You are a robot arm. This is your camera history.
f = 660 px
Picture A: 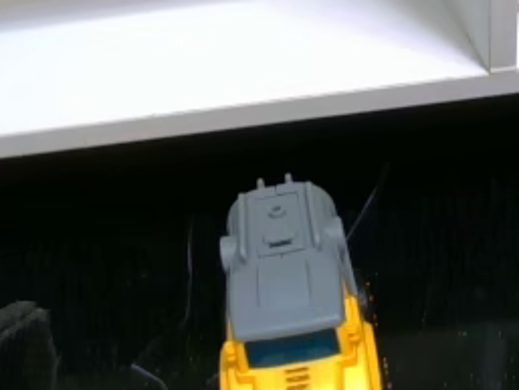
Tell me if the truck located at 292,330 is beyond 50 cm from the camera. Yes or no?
no

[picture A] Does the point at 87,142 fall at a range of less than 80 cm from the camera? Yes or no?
yes

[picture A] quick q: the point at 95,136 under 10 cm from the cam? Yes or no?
no

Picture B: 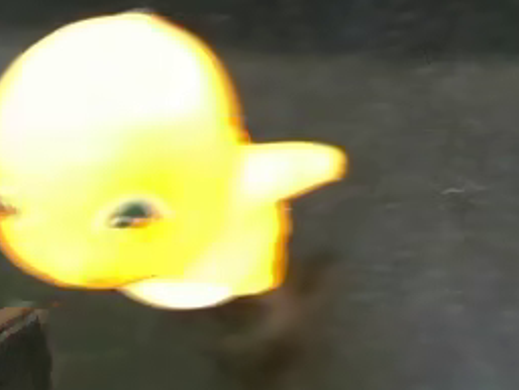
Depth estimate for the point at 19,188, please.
14.7 cm or so.

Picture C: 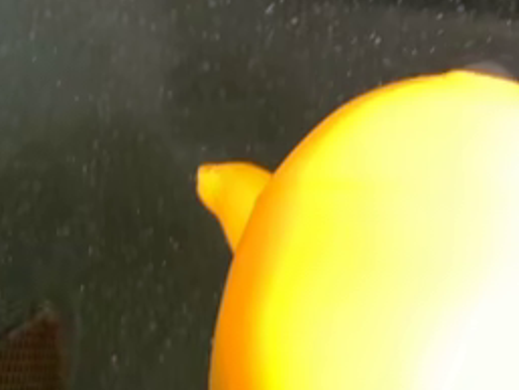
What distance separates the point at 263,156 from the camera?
22.1 cm or so.

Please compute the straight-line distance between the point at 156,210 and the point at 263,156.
Approximately 3.9 cm.

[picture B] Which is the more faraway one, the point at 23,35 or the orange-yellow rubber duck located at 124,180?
the point at 23,35

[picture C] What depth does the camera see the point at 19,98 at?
I'd say 24.0 cm.

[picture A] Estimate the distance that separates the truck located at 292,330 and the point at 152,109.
Best guess: 13.4 cm.

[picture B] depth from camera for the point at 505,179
I'd estimate 27.1 cm.

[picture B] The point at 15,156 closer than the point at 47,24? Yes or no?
yes

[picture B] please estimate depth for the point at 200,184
Somewhere near 15.7 cm.

